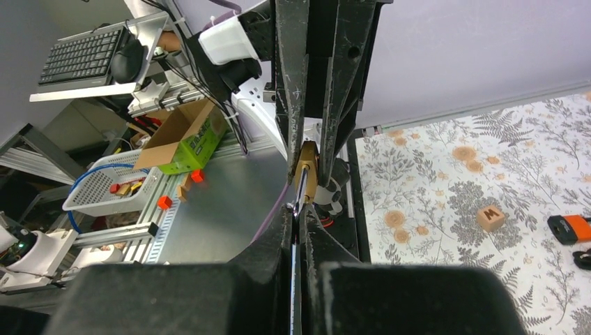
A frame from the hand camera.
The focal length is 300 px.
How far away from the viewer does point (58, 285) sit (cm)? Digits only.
73.1
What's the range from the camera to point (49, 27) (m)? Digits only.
2.014
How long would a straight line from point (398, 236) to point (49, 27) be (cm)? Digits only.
260.6
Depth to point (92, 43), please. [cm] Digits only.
69.5
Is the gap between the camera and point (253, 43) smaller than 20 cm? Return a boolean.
False
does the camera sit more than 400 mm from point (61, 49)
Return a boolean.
True
